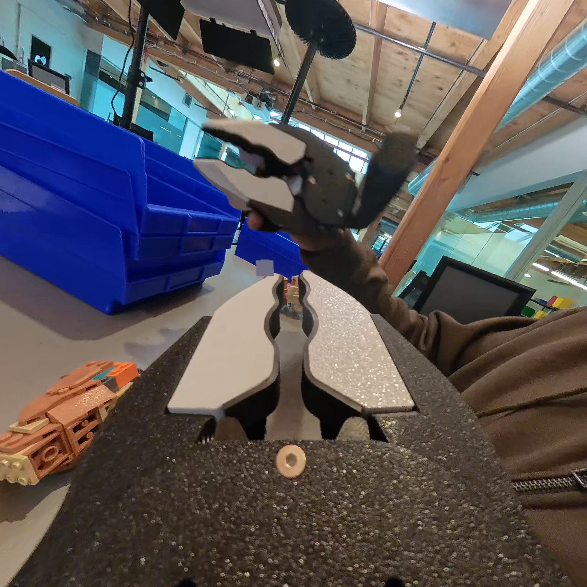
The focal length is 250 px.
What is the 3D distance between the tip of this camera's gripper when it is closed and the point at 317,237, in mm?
145

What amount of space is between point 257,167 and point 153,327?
0.693 feet

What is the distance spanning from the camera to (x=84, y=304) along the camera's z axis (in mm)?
265

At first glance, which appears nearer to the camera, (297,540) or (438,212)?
(297,540)

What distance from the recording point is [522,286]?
27.06 inches

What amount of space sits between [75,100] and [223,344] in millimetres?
2212

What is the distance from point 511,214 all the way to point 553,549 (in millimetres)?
5114

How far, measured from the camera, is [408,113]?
4595 millimetres

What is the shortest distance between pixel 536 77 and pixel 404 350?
3048 mm

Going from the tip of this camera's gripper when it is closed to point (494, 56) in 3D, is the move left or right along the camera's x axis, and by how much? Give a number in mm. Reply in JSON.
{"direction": "right", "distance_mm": 2169}

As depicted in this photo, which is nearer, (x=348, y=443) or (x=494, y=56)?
(x=348, y=443)

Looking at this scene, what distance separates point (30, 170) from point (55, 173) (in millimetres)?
30

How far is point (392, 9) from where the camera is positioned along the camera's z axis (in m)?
2.81

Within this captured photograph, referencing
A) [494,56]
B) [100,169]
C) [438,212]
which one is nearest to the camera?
[100,169]

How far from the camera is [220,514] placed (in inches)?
1.69

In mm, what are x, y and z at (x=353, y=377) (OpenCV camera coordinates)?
(17, 24, 71)

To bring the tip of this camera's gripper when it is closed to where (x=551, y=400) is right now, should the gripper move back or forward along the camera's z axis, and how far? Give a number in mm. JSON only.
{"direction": "forward", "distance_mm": 54}

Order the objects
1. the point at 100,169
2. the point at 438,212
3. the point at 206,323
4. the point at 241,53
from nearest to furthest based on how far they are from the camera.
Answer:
the point at 206,323
the point at 100,169
the point at 241,53
the point at 438,212

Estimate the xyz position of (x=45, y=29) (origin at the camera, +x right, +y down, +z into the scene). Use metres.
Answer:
(-4.878, -5.190, 4.842)

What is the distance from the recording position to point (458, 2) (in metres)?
1.47

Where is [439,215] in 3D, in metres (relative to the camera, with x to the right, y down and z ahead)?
(0.919, -0.489, 1.554)

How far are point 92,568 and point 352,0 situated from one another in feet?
14.47

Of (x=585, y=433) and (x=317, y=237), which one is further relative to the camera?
(x=317, y=237)

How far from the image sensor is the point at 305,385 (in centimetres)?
7.5

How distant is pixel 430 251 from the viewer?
4.82 m

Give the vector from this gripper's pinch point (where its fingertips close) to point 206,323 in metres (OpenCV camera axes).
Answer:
(-0.032, 0.021, -0.052)

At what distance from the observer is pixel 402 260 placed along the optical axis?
5.423 feet
